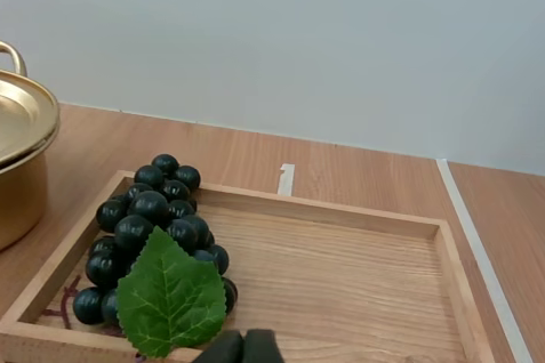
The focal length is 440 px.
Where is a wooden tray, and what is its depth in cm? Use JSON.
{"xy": [361, 292], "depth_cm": 29.7}
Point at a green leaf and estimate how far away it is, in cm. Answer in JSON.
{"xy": [171, 298], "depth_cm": 22.0}
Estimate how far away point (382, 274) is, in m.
0.314
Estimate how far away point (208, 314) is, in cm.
22.6
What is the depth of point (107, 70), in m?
0.450
